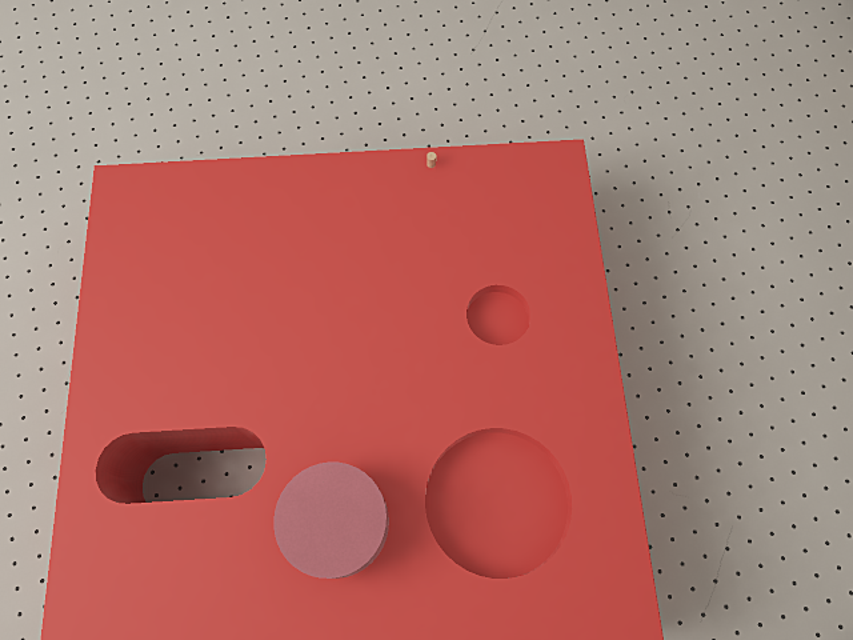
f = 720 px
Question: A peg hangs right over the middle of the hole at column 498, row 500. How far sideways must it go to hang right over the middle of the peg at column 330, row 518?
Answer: roughly 0.06m

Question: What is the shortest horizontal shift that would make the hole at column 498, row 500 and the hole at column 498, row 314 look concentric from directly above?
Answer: roughly 0.07m

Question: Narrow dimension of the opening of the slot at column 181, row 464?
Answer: roughly 0.03m

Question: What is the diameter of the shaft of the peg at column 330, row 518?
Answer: roughly 0.04m

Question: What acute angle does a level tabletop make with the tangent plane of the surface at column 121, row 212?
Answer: roughly 0°

